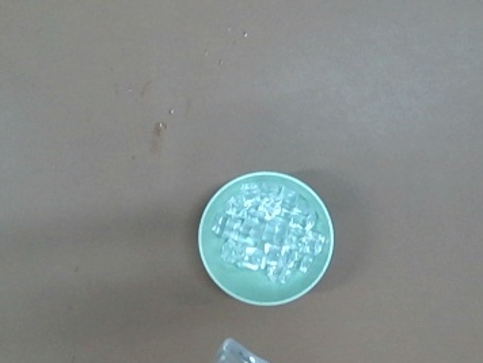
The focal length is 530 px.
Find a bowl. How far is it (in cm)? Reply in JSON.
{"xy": [269, 239], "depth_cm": 55.0}
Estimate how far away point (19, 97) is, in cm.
56.6
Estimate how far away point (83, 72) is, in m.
0.560
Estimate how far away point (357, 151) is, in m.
0.560
